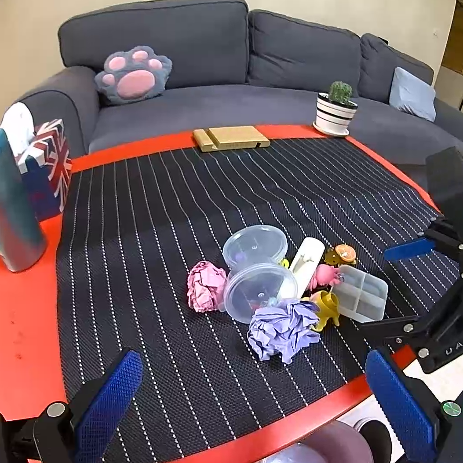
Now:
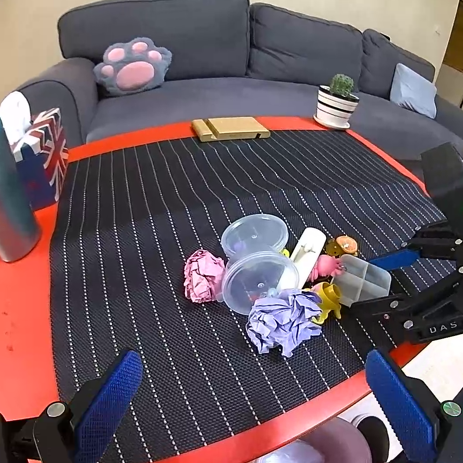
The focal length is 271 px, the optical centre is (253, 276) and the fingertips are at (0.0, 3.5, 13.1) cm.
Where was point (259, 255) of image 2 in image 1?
[259, 266]
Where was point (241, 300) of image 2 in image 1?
[242, 310]
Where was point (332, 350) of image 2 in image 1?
[330, 356]
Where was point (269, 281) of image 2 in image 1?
[269, 291]
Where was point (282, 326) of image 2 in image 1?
[281, 334]
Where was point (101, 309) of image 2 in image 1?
[108, 318]
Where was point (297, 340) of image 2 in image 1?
[296, 348]
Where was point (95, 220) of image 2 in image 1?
[99, 231]
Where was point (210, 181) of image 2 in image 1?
[211, 192]
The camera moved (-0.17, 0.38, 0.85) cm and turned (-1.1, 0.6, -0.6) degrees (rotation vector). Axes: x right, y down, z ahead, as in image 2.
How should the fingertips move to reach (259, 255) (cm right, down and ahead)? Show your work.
In image 1: (259, 266)
Lens distortion: small
Without the rotation = (259, 266) rotated by (1.1, -0.6, 0.6) degrees = (256, 261)
Disparity in y = 261 - 255 = 6 px, too small to triangulate
Estimated depth: about 18.7 cm
Right of the camera = (x - centre x) * depth / focal length = (259 - 253) * 18.7 / 271 = 0.4 cm
Down from the camera = (y - centre y) * depth / focal length = (255 - 276) * 18.7 / 271 = -1.4 cm
Offset = (right, down, depth) - fingertips = (0.4, -1.4, 18.7) - (0.0, 3.5, 13.1) = (0.4, -4.9, 5.6) cm
Between the fingers? no
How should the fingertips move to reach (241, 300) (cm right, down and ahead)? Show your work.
In image 1: (242, 310)
Lens distortion: small
Without the rotation = (242, 310) rotated by (1.1, -0.6, 0.6) degrees = (239, 305)
Disparity in y = 305 - 300 = 5 px, too small to triangulate
Estimated depth: about 20.7 cm
Right of the camera = (x - centre x) * depth / focal length = (241 - 253) * 20.7 / 271 = -0.9 cm
Down from the camera = (y - centre y) * depth / focal length = (300 - 276) * 20.7 / 271 = 1.8 cm
Offset = (right, down, depth) - fingertips = (-0.9, 1.8, 20.7) - (0.0, 3.5, 13.1) = (-0.9, -1.7, 7.6) cm
Between the fingers? no
